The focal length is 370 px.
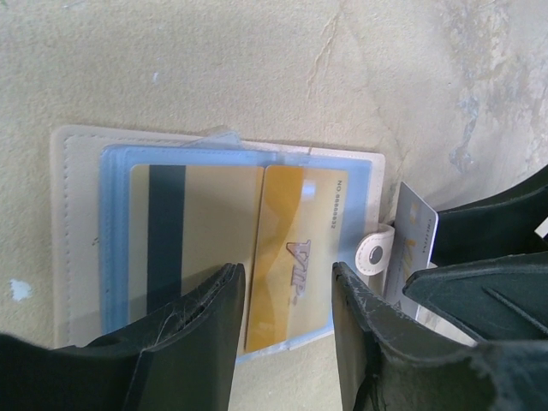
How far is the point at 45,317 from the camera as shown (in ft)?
0.414

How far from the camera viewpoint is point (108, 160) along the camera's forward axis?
12.8 centimetres

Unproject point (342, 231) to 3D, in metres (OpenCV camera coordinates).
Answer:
(0.039, 0.015, 0.202)

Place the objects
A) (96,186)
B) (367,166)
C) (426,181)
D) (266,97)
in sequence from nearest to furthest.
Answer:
(96,186)
(266,97)
(367,166)
(426,181)

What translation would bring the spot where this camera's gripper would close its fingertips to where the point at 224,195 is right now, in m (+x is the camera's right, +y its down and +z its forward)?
(-0.025, -0.030, 0.007)

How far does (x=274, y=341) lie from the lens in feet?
0.620

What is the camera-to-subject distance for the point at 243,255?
167 millimetres

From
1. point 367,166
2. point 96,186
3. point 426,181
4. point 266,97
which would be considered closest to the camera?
point 96,186

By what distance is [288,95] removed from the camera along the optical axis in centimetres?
16.4

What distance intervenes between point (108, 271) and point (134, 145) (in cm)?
4.5

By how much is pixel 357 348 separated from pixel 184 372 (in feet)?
0.121

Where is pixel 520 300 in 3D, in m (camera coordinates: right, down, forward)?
(0.115, 0.045, 0.161)

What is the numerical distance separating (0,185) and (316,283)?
0.465 feet

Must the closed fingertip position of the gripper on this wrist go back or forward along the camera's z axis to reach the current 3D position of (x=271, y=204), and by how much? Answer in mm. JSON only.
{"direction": "forward", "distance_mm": 22}

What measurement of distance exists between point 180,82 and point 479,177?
0.252 meters

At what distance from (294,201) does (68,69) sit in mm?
103

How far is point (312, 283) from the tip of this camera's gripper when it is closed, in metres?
0.053

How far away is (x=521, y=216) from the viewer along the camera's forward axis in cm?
20.7

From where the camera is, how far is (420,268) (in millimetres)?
178

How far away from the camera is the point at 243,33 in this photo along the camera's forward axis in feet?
0.479

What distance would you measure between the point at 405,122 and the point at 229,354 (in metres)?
0.167

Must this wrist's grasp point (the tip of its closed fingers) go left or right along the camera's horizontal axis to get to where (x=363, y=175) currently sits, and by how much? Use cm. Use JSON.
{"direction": "right", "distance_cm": 4.5}

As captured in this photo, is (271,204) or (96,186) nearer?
(96,186)

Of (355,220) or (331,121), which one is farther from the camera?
(355,220)

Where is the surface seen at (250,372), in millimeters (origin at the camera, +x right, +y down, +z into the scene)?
(-11, 84, 184)

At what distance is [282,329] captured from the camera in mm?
191
